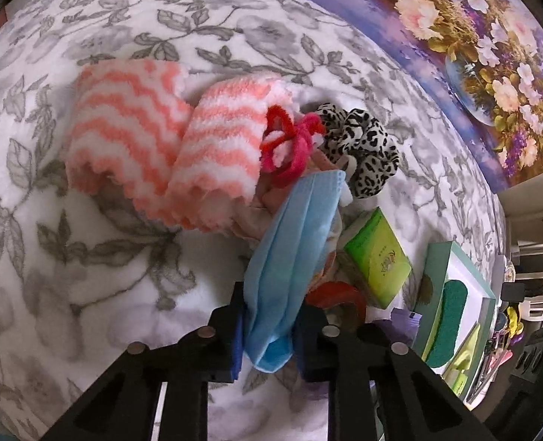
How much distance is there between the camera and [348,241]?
141 millimetres

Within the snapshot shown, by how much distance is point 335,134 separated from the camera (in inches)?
5.81

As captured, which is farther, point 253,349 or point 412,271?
point 412,271

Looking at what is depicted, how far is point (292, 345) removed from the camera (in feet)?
0.280

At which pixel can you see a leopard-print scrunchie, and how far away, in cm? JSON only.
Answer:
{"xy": [362, 145], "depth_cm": 13.7}

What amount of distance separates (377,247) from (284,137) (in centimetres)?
9.4

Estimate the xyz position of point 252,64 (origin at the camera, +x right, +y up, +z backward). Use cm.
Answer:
(-1.5, 12.9, -15.9)

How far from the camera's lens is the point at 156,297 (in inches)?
4.44

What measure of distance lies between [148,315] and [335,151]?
157 mm

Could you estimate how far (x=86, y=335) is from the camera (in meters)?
0.091

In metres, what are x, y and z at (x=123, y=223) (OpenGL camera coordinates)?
(-0.084, -0.001, -0.111)

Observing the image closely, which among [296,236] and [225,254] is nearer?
[296,236]

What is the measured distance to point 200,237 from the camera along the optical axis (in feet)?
0.417

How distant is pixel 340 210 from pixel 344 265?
1.61 inches

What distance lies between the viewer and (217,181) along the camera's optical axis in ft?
0.281

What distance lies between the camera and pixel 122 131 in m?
0.069

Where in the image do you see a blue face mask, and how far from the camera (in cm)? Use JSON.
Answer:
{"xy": [292, 249], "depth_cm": 8.9}

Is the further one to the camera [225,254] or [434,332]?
[434,332]
